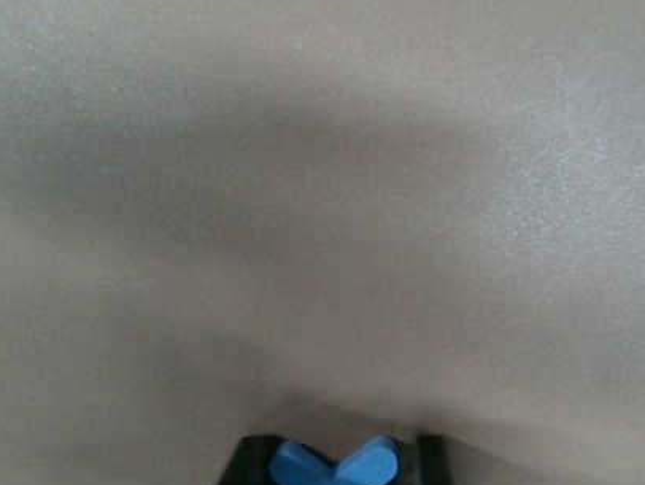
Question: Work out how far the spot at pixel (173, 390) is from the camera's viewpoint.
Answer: Roughly 0.156 m

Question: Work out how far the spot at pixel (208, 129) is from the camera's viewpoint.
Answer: Roughly 0.147 m

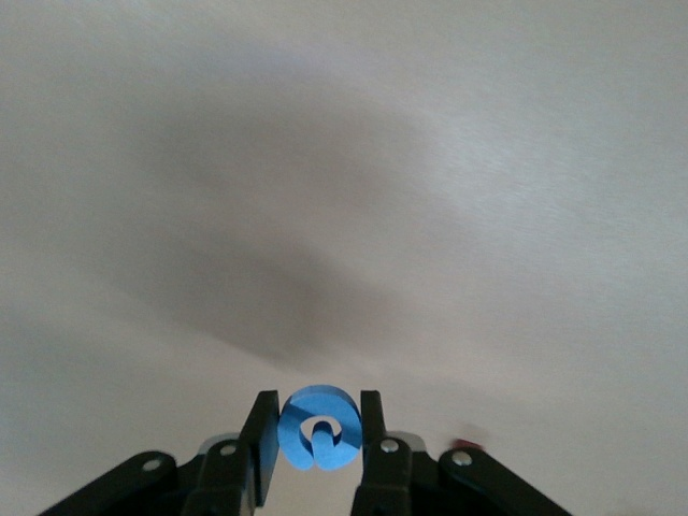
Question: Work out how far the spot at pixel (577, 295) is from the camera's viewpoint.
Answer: Roughly 0.196 m

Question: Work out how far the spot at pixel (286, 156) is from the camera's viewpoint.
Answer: Roughly 0.187 m

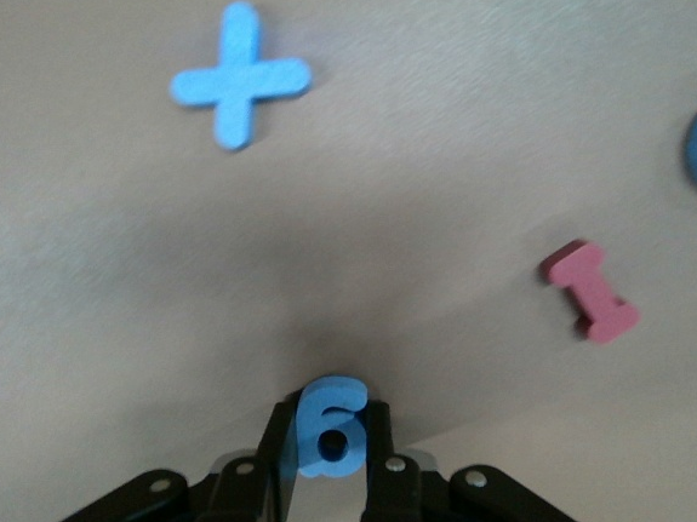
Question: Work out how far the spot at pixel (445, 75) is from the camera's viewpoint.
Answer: Roughly 0.132 m

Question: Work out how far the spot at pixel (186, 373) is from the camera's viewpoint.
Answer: Roughly 0.155 m

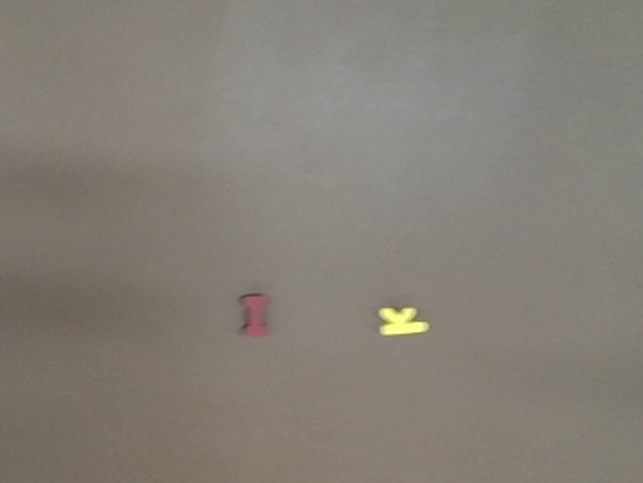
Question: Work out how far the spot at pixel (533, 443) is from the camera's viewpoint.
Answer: Roughly 0.542 m

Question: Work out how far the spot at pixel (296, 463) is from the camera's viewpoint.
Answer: Roughly 0.513 m

